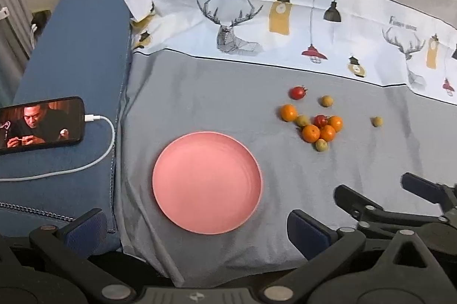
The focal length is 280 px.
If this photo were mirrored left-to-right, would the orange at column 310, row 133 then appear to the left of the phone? Yes.
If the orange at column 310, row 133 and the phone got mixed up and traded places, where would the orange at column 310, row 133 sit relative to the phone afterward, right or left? Left.
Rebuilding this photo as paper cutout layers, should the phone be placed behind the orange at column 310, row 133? No.
